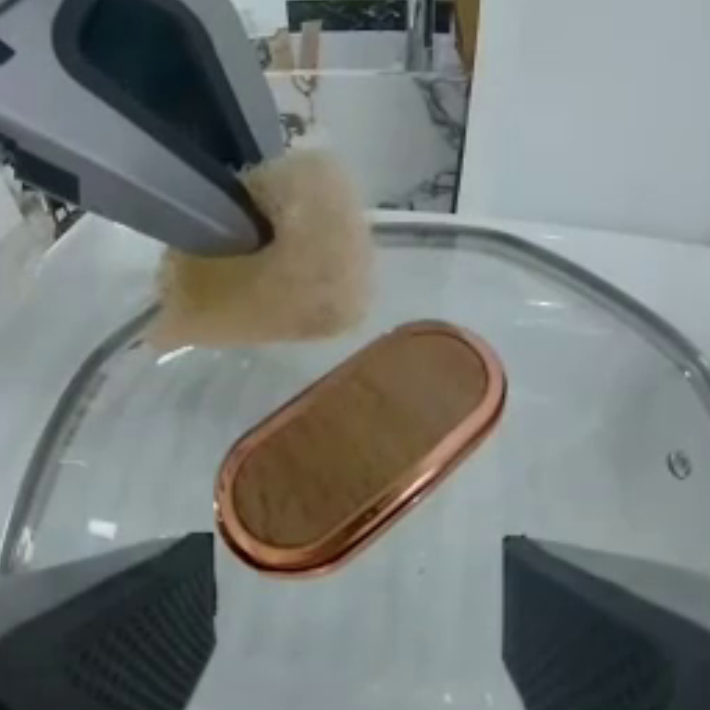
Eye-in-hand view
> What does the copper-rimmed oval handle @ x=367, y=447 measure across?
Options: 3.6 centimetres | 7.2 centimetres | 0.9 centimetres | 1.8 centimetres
3.6 centimetres
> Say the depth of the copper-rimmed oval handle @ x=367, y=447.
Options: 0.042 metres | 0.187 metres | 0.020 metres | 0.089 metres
0.089 metres
